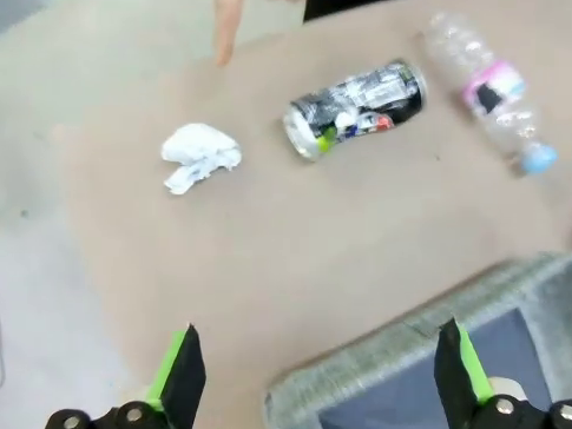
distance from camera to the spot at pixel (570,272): 291 mm
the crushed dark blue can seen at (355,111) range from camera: 336 mm
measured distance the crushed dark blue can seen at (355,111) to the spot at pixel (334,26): 116 mm
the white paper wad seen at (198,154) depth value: 340 mm
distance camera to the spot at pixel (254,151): 362 mm
